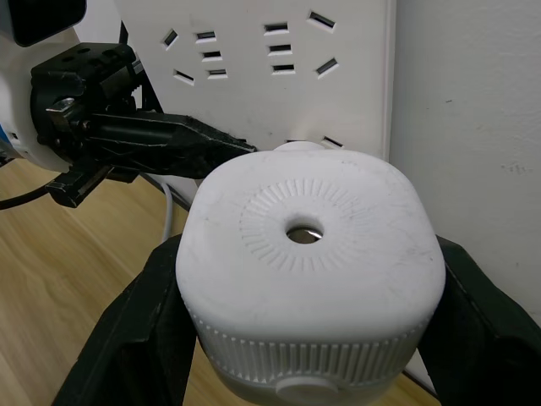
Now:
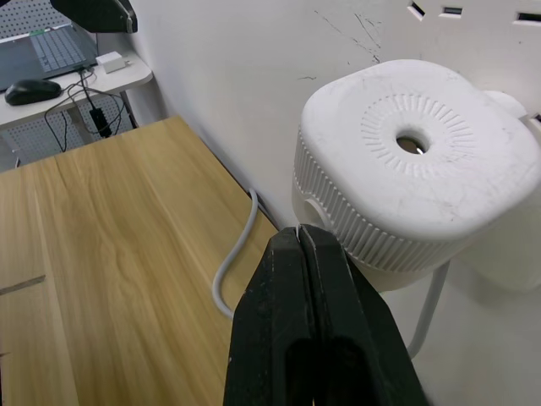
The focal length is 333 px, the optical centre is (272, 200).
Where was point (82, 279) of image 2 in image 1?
[16, 318]
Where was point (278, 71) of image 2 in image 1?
hidden
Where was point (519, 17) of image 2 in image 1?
[274, 69]
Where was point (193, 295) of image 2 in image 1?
hidden
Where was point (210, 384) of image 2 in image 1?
hidden
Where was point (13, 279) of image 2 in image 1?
out of view
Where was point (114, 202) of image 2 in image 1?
[28, 234]
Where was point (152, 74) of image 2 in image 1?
hidden
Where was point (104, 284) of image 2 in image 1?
[41, 316]
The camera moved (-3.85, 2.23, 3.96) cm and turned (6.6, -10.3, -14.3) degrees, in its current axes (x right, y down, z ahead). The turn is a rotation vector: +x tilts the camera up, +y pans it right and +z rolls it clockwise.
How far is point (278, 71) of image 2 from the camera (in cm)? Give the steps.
In image 1: hidden, so can't triangulate
Depth ≈ 28.2 cm
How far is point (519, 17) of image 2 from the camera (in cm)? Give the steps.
In image 1: (274, 69)
Lens distortion: small
With the camera's turn undone = (274, 69) rotated by (-6.6, 10.3, 14.3) degrees = (360, 120)
Parallax in x = 360 − 519 = -159 px
Pixels from centre = 360 − 272 = 88 px
Depth = (focal length × move right − pixels from centre × move ahead) ÷ parallax = (333 × (-3.85) − 88 × 3.96) ÷ (-159) = (-1282.05 − 348.48) ÷ (-159) = -1630.53 ÷ (-159) = 10.3 cm
